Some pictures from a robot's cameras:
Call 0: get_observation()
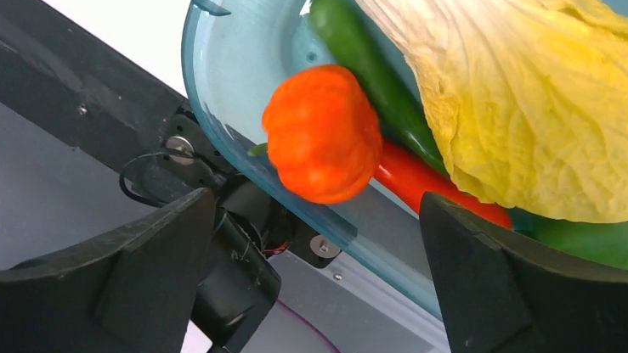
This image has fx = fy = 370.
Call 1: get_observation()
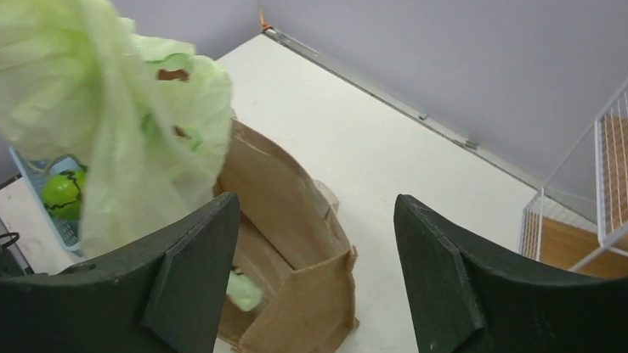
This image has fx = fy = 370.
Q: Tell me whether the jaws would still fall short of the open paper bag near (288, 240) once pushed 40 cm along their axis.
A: nope
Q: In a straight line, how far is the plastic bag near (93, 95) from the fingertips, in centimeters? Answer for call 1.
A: 11.1
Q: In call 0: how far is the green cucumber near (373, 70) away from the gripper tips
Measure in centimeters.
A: 12.6
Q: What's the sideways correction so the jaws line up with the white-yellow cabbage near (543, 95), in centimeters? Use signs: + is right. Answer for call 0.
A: +10.1
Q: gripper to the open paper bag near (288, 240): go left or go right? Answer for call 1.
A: left
